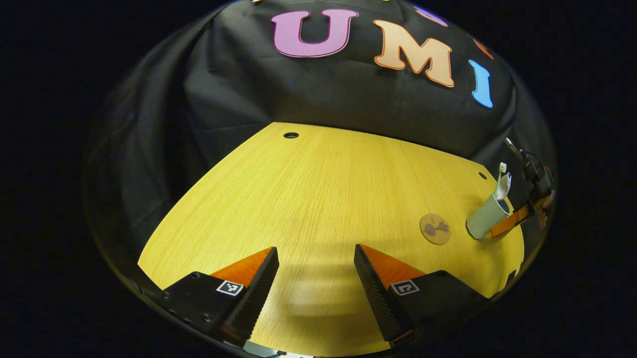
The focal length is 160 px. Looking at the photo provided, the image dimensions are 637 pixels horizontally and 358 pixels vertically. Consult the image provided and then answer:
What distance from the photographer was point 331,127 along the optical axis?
61.5 cm

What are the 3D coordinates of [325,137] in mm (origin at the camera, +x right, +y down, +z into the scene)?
(24, -180, 534)

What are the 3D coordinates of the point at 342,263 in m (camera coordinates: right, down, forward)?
(0.035, 0.133, 0.203)

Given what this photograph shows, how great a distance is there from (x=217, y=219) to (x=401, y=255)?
331 mm

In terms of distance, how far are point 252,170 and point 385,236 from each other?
1.086 feet

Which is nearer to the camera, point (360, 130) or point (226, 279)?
point (226, 279)

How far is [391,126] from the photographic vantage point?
54.8 cm

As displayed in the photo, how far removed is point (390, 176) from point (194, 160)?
84.1 cm

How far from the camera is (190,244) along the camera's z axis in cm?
19.3

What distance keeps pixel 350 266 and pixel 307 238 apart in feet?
0.274

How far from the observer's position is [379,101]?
1.594ft

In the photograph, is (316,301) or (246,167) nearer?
(316,301)

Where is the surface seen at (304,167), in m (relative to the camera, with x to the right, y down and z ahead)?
(-0.033, -0.043, 0.385)

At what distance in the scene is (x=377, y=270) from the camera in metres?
0.097

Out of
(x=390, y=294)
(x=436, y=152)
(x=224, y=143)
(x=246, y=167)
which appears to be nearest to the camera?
(x=390, y=294)

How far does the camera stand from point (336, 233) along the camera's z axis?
24.4 cm

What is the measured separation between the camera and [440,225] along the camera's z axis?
0.247m

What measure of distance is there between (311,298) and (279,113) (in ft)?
2.217

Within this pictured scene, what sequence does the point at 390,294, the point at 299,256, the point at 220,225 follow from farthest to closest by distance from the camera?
the point at 220,225, the point at 299,256, the point at 390,294

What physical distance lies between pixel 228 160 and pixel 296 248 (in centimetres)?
33.6

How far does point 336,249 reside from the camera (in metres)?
0.222

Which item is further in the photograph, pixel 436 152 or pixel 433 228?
pixel 436 152

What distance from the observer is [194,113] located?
50.6cm
